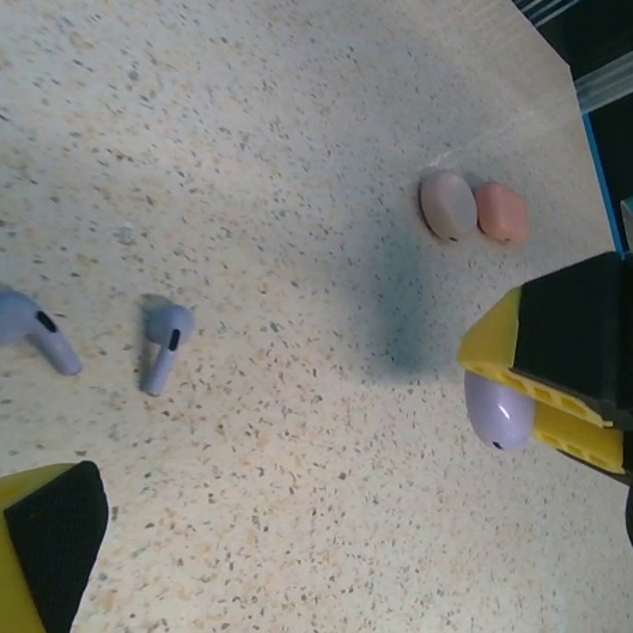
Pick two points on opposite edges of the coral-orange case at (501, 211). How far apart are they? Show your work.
Real span ≈ 4.5 cm
Edge pixels: (498, 183), (506, 242)
Span in the image = √((506 − 498)² + (242 − 183)²) = 60 px
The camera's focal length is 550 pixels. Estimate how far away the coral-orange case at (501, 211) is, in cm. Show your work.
Depth = focal length × real span / span in the image = 550 × 4.5 / 60 = 41.2 cm
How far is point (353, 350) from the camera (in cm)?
27.7
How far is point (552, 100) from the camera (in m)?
0.670
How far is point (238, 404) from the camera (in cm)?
21.7
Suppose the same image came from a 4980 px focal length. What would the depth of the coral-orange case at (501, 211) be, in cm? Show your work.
Depth = focal length × real span / span in the image = 4980 × 4.5 / 60 = 373.5 cm
